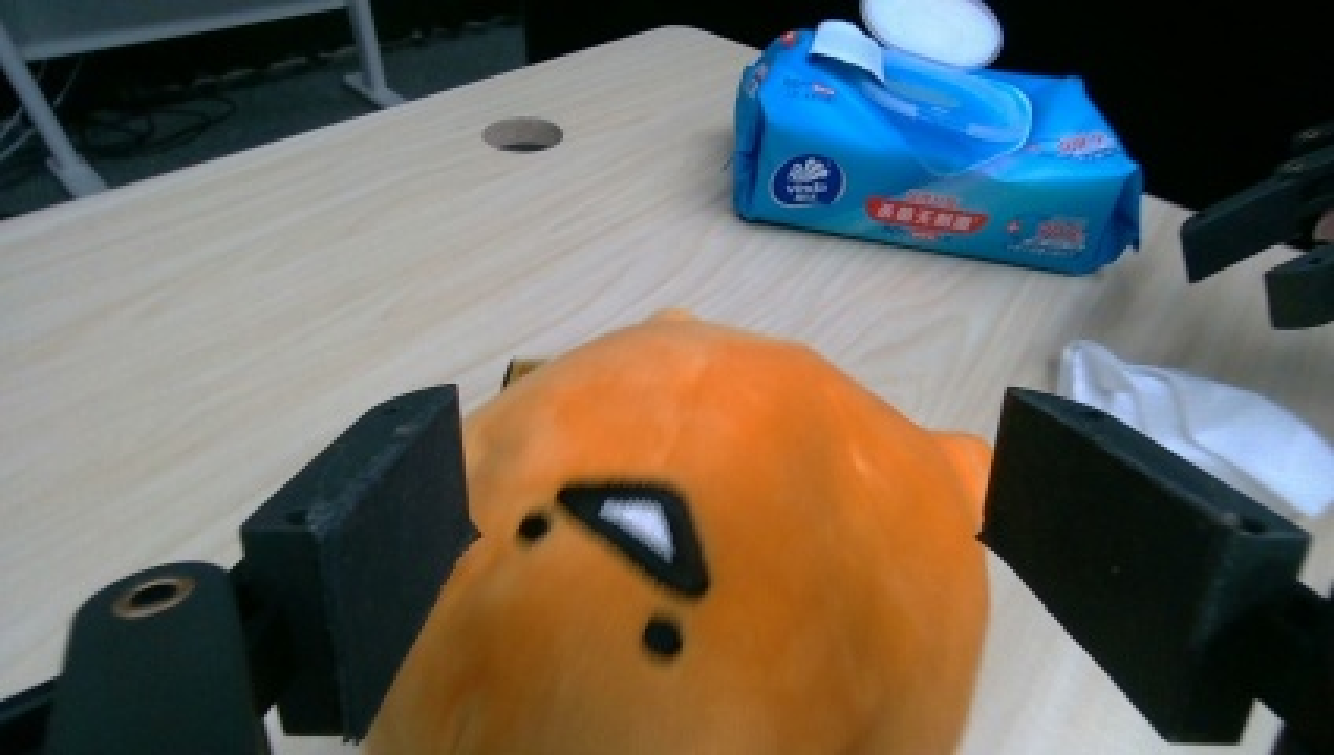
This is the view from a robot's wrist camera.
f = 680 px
If a grasp were aimed at the exact centre of this view, on which side of the blue wipes pack would the gripper close, right or left?
(1) right
(2) left
Answer: 2
Suppose both were swapped for identical balls at the same spots. Which ball would appear tinier, the blue wipes pack or the orange plush toy?
(1) the orange plush toy
(2) the blue wipes pack
Answer: 2
If you index the photo as a matrix with rows counted from the top, does the orange plush toy sit in an earlier row than the blue wipes pack?
(1) yes
(2) no
Answer: 2
